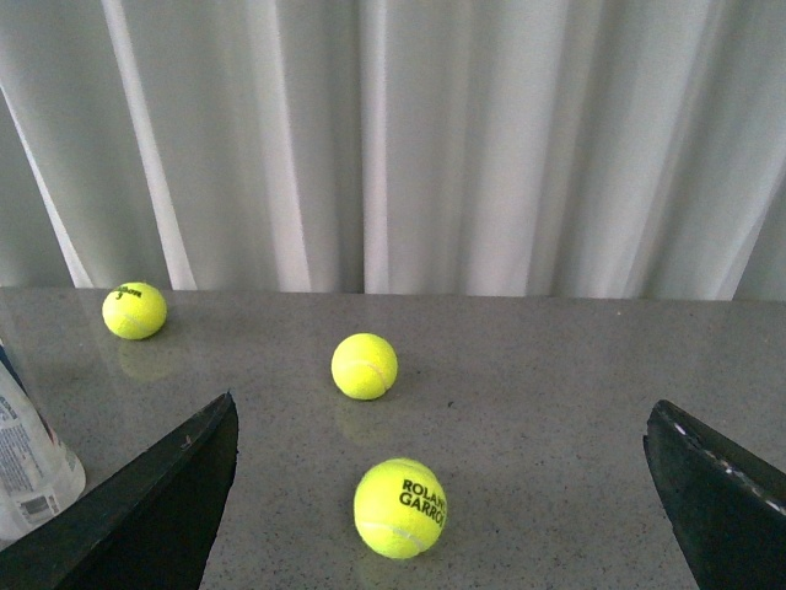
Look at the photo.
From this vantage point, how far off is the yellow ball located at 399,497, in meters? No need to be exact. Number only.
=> 0.33
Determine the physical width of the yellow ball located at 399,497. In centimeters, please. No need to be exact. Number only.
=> 7
